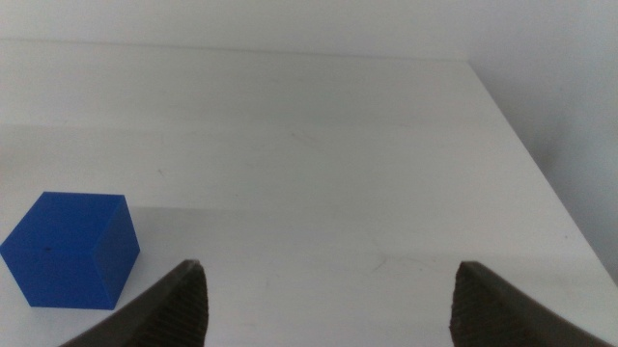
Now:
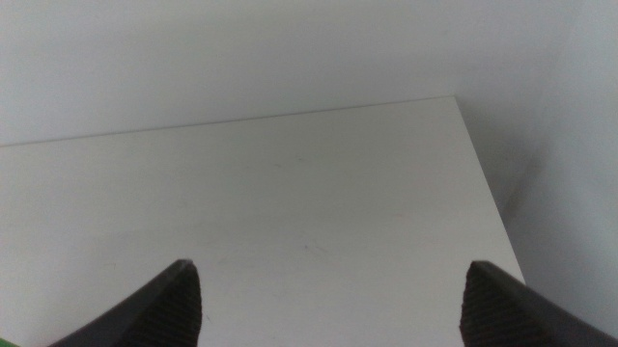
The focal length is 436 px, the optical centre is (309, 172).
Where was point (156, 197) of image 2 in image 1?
[130, 82]
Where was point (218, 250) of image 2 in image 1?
[187, 124]
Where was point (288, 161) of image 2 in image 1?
[282, 78]
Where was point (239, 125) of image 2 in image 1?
[237, 53]
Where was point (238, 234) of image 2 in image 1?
[213, 116]
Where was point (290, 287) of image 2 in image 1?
[263, 160]
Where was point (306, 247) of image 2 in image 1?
[290, 133]
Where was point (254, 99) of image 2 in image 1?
[258, 25]
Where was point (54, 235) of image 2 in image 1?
[3, 92]
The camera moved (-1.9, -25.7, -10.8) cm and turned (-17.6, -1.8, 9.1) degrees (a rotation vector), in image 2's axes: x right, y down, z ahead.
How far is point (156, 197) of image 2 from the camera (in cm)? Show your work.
Same point in image 1: (130, 82)
Lens distortion: small
Without the rotation = (130, 82) rotated by (17.6, 1.8, -9.1) degrees = (103, -36)
Parallax in y = -36 - 197 = -233 px
Pixels from centre = -36 - 172 = -208 px
Depth = (focal length · move down - pixels from centre · move ahead) / parallax = (436 · (-25.7) - (-208) · (-10.8)) / (-233) = (-11205.2 - 2246.4) / (-233) = -13451.6 / (-233) = 57.7 cm
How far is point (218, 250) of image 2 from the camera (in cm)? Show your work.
Same point in image 1: (187, 124)
Lens distortion: small
Without the rotation = (187, 124) rotated by (17.6, 1.8, -9.1) degrees = (175, 2)
Parallax in y = 2 - 250 = -248 px
Pixels from centre = 2 - 172 = -170 px
Depth = (focal length · move down - pixels from centre · move ahead) / parallax = (436 · (-25.7) - (-170) · (-10.8)) / (-248) = (-11205.2 - 1836) / (-248) = -13041.2 / (-248) = 52.6 cm
